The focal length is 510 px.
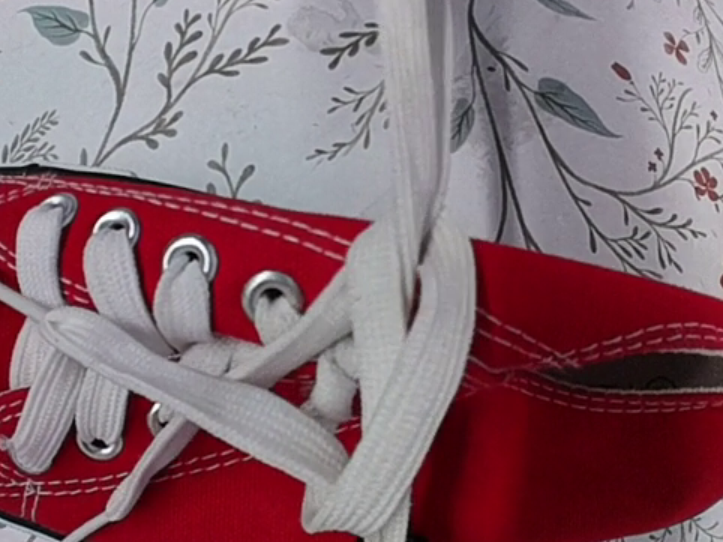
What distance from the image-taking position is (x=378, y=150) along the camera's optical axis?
14.1 cm

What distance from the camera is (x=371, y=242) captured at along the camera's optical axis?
0.224ft

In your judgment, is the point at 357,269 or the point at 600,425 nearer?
the point at 357,269

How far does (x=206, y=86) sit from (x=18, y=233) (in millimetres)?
79

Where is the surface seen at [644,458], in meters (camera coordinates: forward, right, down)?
(0.092, 0.060, 0.039)

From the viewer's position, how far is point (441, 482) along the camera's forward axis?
90mm

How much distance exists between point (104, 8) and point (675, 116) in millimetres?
202

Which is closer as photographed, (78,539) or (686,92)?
(78,539)

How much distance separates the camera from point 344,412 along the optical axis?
77mm

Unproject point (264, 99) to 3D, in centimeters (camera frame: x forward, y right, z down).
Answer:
(14.1, -2.8, -4.9)

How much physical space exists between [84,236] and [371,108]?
8.9cm

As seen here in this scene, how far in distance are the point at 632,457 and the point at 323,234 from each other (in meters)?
0.078

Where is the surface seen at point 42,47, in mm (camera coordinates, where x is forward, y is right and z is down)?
(139, -108, -76)

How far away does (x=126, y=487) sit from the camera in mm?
87

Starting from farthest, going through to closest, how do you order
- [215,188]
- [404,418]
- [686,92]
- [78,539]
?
[686,92] > [215,188] > [78,539] > [404,418]

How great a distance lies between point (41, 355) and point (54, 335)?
1.3cm

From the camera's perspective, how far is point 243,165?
0.137 meters

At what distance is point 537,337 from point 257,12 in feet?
0.427

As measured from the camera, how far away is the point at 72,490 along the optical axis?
0.088 metres

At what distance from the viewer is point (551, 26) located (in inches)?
6.11

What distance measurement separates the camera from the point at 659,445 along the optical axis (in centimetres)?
9.1

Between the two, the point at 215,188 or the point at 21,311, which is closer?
the point at 21,311

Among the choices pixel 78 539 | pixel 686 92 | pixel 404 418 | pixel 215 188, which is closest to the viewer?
pixel 404 418
